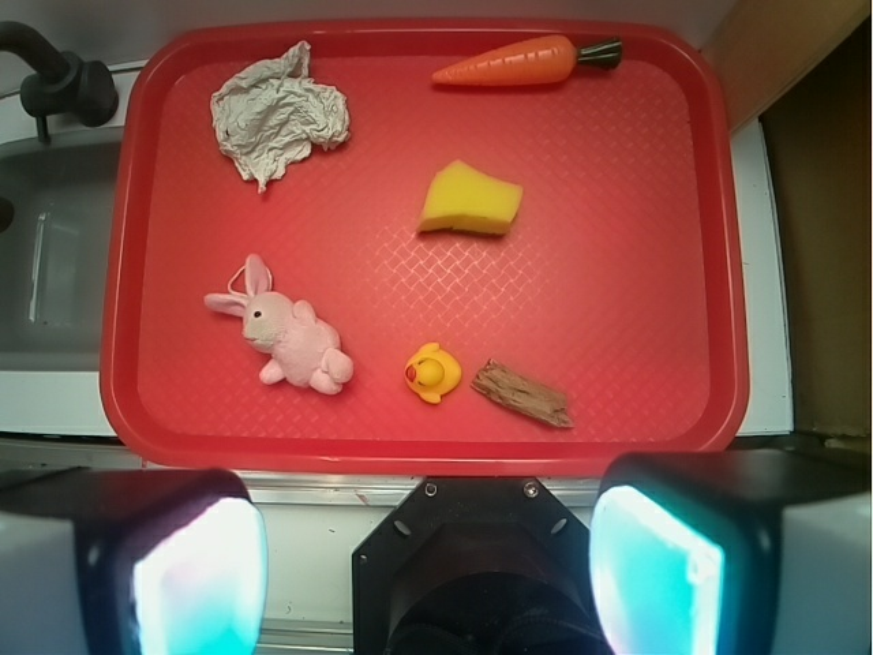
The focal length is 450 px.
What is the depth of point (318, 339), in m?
0.284
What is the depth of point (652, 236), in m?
0.309
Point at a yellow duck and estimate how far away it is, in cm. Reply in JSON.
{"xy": [433, 371], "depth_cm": 28.7}
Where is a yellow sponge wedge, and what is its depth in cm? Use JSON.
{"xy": [471, 198], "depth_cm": 29.2}
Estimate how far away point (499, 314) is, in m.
0.306
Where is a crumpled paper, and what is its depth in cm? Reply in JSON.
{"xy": [277, 123], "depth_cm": 31.6}
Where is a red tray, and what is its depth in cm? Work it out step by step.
Pixel: (628, 340)
Edge pixels: (112, 247), (738, 247)
Size in the image = 738 - 112 = 626 px
Actual size ≈ 43.3 cm
Distance = focal length * actual size / size in the image = 450 * 43.3 / 626 = 31.1 cm
